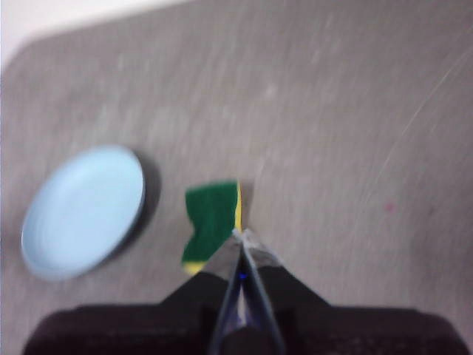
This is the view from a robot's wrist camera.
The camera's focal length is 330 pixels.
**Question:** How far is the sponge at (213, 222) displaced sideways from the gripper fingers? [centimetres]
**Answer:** Left 3.2 centimetres

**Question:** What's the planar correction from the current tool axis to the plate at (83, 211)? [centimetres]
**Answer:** Left 22.9 centimetres; down 15.1 centimetres

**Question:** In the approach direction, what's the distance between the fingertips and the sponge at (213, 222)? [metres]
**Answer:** 0.209 metres

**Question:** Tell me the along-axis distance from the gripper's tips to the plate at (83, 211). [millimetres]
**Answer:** 320 millimetres

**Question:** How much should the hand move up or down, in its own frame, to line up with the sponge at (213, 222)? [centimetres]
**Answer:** Down 10.9 centimetres

